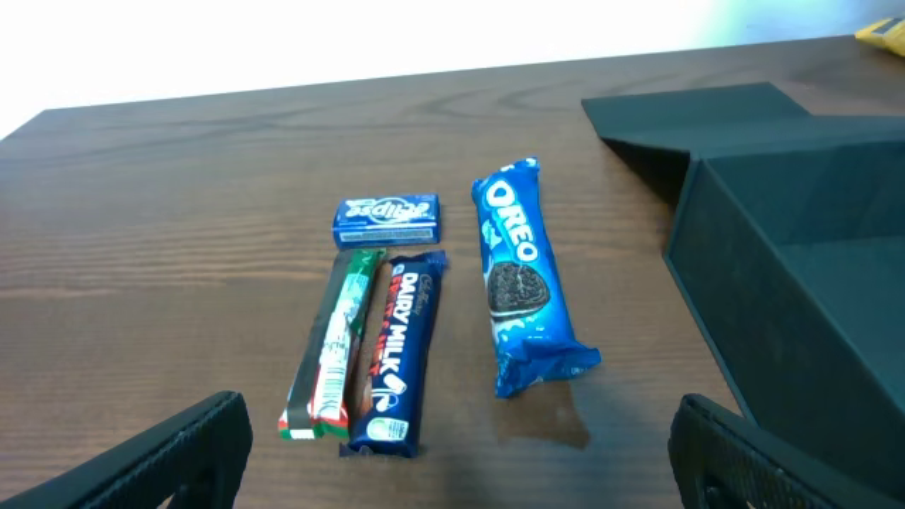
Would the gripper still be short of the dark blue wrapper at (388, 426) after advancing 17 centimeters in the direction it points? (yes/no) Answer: No.
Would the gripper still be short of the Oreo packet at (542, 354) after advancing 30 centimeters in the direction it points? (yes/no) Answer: No.
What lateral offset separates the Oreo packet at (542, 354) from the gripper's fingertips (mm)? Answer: right 43
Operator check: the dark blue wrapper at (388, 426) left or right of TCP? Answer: left
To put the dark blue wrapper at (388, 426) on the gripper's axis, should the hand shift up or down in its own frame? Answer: down
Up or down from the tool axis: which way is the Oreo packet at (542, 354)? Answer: down
